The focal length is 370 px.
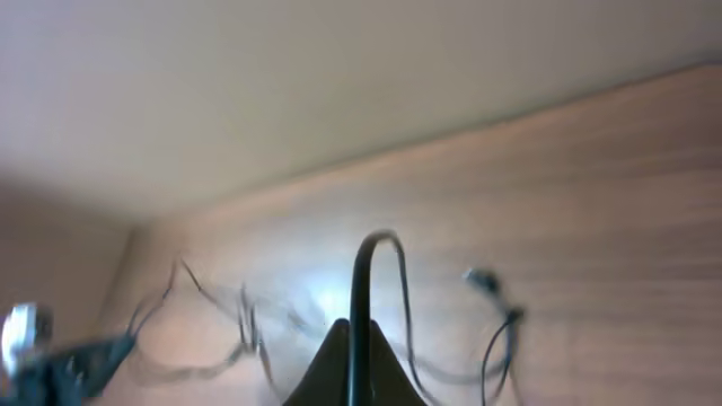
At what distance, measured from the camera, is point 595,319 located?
1.262 ft

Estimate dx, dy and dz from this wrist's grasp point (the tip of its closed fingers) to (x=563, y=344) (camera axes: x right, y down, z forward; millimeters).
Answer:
(223, 119, 297)

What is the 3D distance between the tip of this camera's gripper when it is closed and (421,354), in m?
0.42

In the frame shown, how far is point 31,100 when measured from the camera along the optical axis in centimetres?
57.9

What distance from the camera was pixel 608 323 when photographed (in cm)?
37.7

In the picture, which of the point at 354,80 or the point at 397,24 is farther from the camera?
the point at 354,80

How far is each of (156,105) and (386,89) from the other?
1.194 feet

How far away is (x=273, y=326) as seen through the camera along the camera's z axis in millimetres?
624

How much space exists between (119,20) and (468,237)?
1.688 ft

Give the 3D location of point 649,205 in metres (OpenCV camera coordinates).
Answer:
(0.322, 0.004, 0.399)

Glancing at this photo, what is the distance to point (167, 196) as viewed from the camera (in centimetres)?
88.3

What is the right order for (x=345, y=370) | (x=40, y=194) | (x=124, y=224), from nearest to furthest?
1. (x=345, y=370)
2. (x=40, y=194)
3. (x=124, y=224)

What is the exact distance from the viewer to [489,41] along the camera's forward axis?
43.2 cm

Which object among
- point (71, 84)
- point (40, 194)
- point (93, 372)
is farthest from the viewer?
point (40, 194)

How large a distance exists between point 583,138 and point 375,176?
0.31m

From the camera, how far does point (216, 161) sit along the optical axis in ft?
2.38

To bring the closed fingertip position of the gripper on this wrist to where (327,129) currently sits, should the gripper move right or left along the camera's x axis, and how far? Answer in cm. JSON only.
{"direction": "left", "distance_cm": 4.9}

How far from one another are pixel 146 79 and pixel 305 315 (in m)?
0.43

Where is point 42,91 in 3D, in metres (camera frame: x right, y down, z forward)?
(-0.485, -0.170, 0.558)

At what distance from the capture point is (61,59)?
49.5cm

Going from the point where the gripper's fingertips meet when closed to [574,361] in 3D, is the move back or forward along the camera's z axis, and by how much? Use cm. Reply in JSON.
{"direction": "forward", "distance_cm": 28.5}

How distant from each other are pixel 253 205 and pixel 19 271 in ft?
1.94

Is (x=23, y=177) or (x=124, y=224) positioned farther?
(x=124, y=224)

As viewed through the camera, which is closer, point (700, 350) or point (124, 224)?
point (700, 350)

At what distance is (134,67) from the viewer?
1.643ft

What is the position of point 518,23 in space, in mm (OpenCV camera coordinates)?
(181, -201, 407)

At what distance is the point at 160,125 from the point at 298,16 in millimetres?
351
